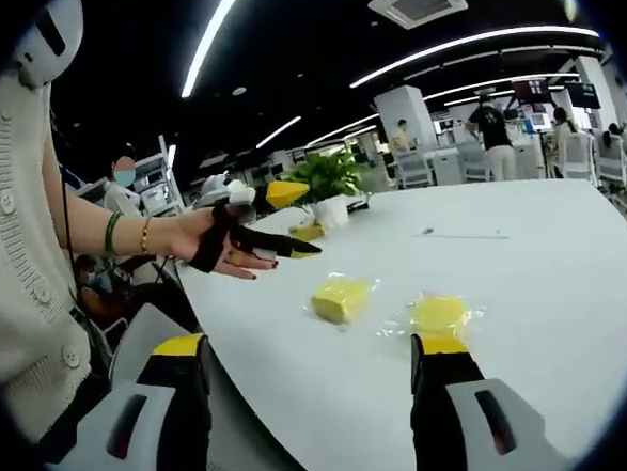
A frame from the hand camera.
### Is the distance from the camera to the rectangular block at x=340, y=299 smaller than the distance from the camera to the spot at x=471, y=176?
yes

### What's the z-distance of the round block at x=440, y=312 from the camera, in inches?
Its depth is about 10.1 in.

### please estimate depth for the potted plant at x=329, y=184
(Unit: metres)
Somewhere near 0.880 m.

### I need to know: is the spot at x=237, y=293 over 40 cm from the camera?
yes

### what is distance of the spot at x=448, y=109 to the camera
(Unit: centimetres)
Looks like 498.3 cm.

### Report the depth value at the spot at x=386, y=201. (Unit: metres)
Roughly 1.098 m from the viewpoint.

